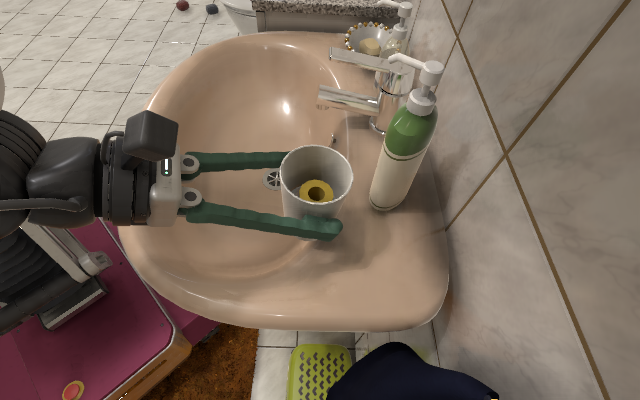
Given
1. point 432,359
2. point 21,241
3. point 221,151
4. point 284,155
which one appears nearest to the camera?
point 284,155

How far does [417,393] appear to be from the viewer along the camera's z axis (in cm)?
30.3

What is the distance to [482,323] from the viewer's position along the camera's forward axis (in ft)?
1.05

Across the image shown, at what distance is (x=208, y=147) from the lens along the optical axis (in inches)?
23.38

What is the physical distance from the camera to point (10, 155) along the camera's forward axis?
0.633 feet

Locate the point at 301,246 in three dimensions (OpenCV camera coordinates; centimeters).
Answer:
(-2.6, 6.6, 45.0)

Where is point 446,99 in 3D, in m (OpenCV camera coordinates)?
(0.172, -0.136, 0.430)

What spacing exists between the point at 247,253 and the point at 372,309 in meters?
0.22

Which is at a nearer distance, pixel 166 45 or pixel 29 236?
pixel 29 236

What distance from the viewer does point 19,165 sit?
0.20m

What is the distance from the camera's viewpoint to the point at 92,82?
1840 mm

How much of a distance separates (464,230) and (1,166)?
0.40 metres

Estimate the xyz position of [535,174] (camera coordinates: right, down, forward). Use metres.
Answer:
(0.172, -0.020, 0.253)

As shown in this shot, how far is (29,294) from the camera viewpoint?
685 mm

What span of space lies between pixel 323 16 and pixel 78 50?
2130mm

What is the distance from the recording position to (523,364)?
0.26 meters

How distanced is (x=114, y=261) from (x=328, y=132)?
81.2 centimetres

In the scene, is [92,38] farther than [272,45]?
Yes

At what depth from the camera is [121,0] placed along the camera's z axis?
7.787ft

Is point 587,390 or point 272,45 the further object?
point 272,45

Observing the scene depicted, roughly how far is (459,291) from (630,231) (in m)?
0.21

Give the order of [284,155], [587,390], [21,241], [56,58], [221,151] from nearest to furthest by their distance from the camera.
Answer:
[587,390] < [284,155] < [221,151] < [21,241] < [56,58]

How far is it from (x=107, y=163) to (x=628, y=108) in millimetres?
326
